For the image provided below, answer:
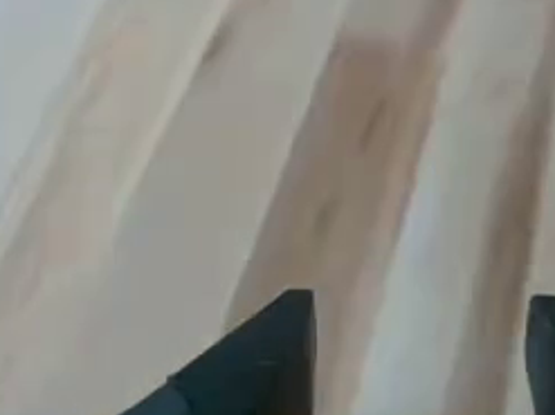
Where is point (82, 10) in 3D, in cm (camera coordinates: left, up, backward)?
(7.2, 7.4, -28.5)

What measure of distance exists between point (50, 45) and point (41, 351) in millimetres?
116

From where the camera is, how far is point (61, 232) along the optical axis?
0.781 feet

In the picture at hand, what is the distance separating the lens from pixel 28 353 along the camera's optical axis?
8.61 inches

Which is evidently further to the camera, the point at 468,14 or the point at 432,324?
the point at 468,14

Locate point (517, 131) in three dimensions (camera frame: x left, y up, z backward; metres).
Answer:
(-0.088, 0.028, -0.257)

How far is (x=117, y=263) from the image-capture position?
23.2 cm

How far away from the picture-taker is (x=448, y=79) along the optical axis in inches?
10.57

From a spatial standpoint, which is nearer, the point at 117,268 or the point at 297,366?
the point at 297,366

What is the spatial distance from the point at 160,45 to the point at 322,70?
0.060 m

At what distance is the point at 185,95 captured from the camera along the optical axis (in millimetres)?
264

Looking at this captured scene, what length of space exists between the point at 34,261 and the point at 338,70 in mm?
124

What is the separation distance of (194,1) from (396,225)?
0.401ft

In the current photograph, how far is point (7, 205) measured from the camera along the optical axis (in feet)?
0.797

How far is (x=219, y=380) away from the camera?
2.95 inches

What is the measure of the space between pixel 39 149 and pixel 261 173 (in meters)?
0.074

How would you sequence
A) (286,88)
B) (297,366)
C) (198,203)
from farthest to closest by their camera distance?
1. (286,88)
2. (198,203)
3. (297,366)

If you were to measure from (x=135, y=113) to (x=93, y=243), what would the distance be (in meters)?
0.051

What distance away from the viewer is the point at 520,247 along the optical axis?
0.233 m

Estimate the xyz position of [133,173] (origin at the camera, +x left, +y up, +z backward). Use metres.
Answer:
(0.046, 0.011, -0.248)

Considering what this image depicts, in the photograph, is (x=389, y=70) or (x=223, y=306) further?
(x=389, y=70)

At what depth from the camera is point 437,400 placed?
20.8cm

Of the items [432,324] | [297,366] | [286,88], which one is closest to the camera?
[297,366]
